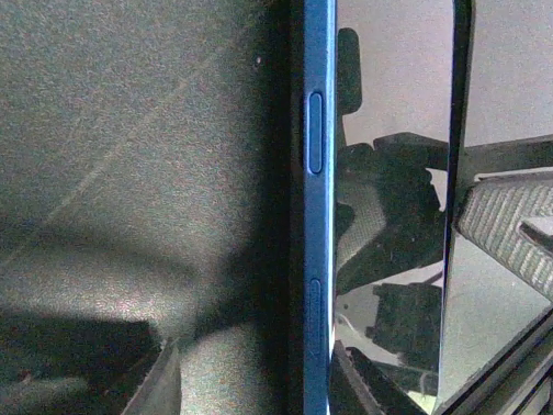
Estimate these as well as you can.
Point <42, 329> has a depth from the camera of 7.6 cm.
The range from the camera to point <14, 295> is 7.2 cm.
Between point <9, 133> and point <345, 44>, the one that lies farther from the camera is point <345, 44>.
